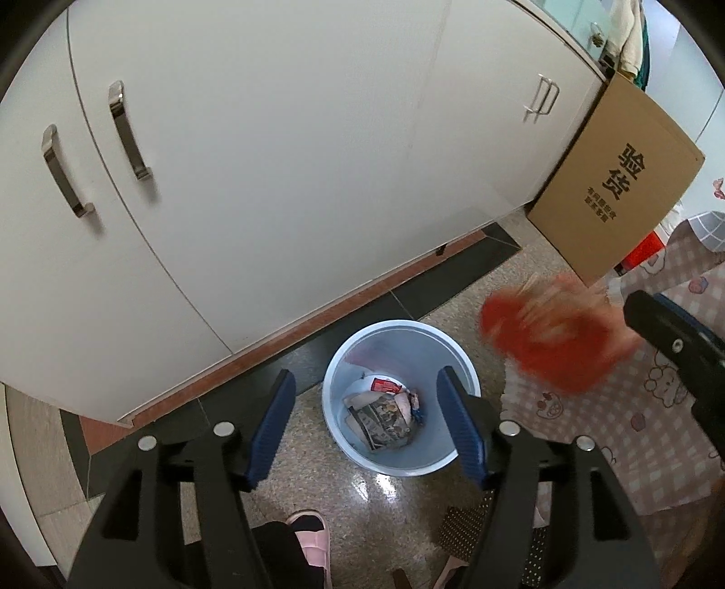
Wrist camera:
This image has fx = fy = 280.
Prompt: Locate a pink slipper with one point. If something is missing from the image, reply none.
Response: (311, 539)

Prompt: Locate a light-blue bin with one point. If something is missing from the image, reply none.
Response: (337, 362)

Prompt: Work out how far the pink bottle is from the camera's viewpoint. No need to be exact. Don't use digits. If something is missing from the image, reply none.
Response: none

